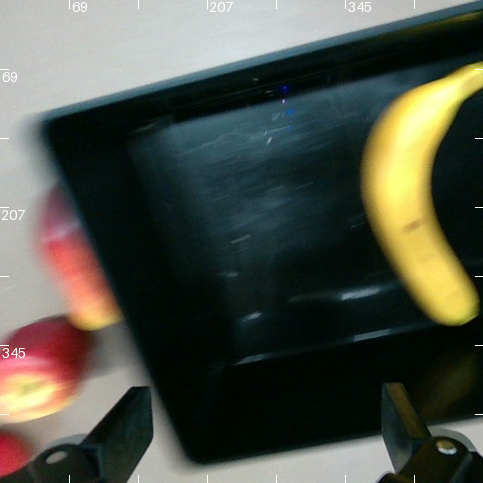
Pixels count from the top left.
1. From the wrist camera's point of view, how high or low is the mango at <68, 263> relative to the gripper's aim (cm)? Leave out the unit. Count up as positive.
4.2
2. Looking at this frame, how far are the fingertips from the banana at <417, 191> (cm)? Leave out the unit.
16.9
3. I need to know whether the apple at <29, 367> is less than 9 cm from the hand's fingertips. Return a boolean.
False
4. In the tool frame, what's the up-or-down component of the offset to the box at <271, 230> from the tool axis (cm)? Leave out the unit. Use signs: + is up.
6.1
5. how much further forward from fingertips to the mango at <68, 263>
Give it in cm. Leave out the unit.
10.0
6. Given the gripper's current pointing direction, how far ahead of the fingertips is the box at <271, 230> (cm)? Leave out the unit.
15.0
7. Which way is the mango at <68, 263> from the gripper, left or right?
left
